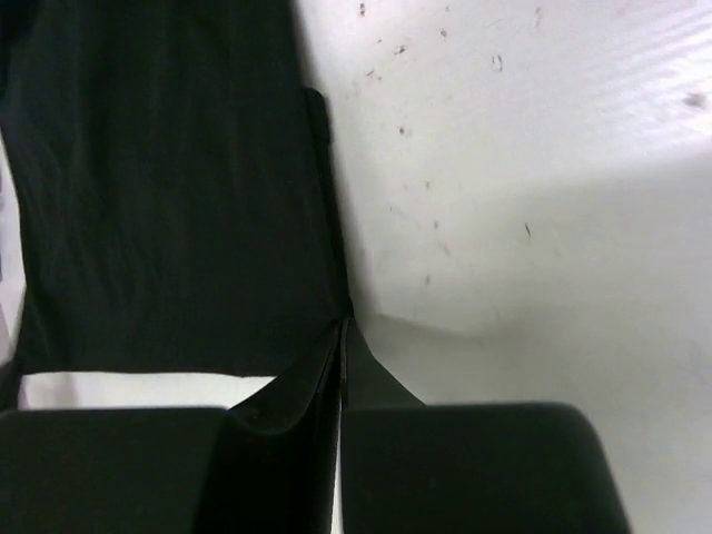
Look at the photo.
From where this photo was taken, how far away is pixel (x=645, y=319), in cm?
10.2cm.

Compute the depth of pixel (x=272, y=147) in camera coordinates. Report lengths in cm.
That's 16.7cm.

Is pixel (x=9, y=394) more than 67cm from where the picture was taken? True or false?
False.

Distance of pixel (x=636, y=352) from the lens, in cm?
Roughly 10.4cm.

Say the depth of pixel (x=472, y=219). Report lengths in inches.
4.9in from the camera.

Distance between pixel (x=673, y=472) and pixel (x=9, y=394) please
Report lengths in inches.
Straight line: 18.6in.

